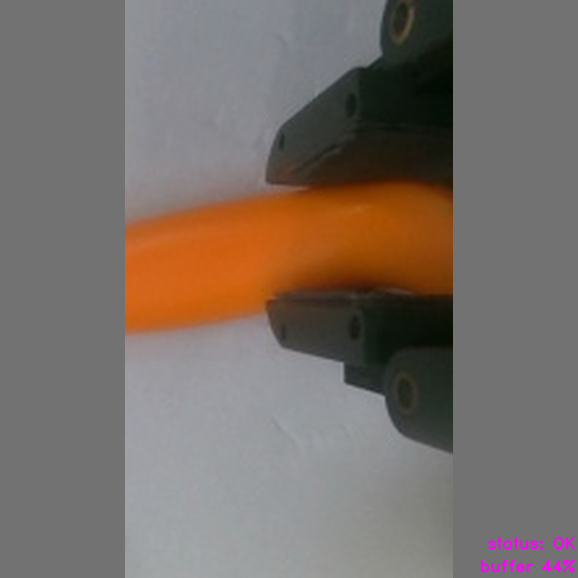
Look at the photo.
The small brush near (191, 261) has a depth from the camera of 10.3 centimeters.
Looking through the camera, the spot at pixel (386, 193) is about 9.0 centimeters away.
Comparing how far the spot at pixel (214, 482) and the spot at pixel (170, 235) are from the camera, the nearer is the spot at pixel (170, 235).
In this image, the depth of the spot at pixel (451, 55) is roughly 6.5 centimeters.
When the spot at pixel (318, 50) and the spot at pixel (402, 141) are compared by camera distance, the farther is the spot at pixel (318, 50).
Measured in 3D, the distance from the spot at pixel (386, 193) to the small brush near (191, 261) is 3.7 centimeters.
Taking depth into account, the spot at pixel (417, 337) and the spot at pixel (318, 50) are 6.7 centimeters apart.
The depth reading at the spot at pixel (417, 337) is 7.4 centimeters.
